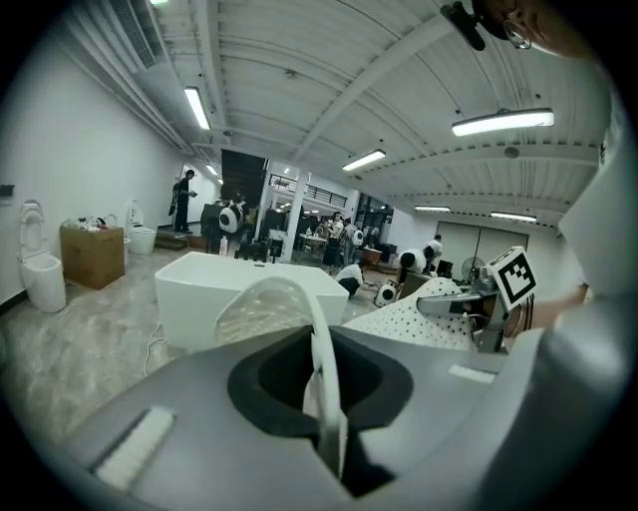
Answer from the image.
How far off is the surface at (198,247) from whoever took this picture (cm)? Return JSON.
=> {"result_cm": 330.0}
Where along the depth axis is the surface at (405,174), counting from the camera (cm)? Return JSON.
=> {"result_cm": 328.1}
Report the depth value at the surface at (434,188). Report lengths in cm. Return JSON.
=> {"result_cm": 340.4}
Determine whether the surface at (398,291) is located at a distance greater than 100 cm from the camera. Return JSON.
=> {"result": true}
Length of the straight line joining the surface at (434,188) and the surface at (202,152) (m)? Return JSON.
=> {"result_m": 6.611}
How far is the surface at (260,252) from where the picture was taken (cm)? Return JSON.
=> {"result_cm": 399.5}
